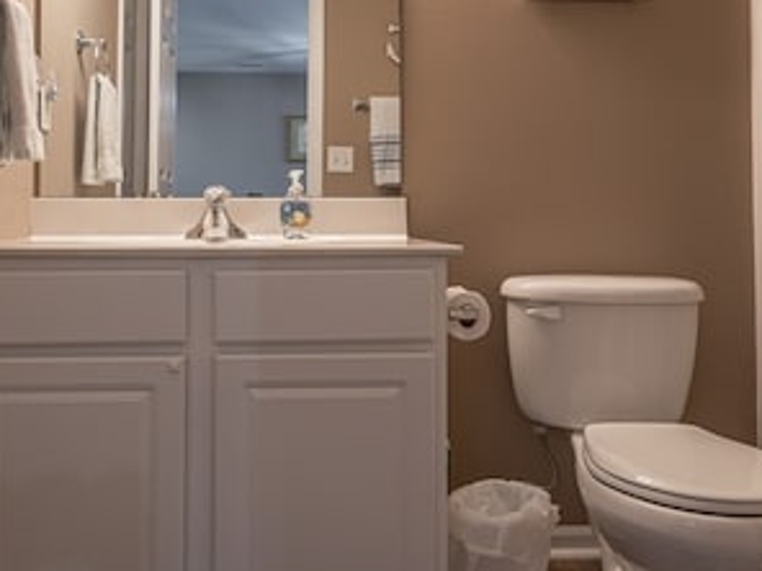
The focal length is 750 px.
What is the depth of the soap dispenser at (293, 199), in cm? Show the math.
Edges: (296, 168), (295, 239)
Actual span ≈ 18.7 cm
Span in pixels = sqrt((296 - 295)^2 + (239 - 168)^2) = 71 px
Depth = focal length * actual span / span in pixels = 750 * 18.7 / 71 = 197.5 cm
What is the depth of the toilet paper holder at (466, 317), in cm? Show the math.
Edges: (462, 286), (463, 342)
Actual span ≈ 13.5 cm
Span in pixels = sqrt((463 - 462)^2 + (342 - 286)^2) = 56 px
Depth = focal length * actual span / span in pixels = 750 * 13.5 / 56 = 180.8 cm
